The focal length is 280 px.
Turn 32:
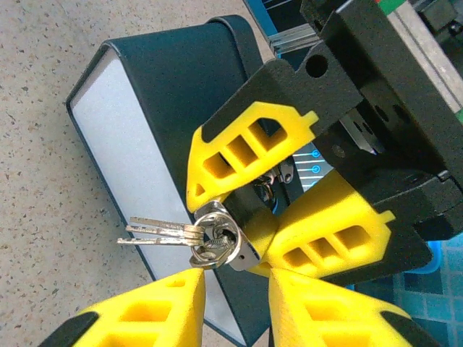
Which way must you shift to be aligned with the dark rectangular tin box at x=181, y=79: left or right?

left

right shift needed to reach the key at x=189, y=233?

no

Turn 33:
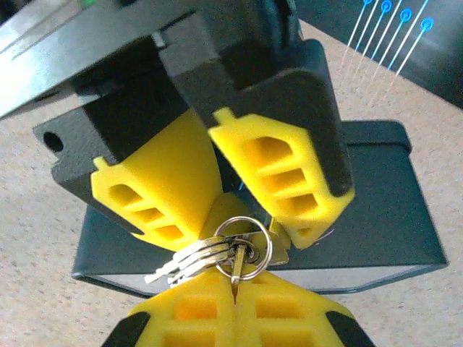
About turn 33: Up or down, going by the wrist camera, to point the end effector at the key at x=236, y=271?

up

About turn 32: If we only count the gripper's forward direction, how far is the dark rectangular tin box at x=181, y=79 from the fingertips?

67 mm

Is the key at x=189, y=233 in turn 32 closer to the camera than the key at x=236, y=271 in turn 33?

no

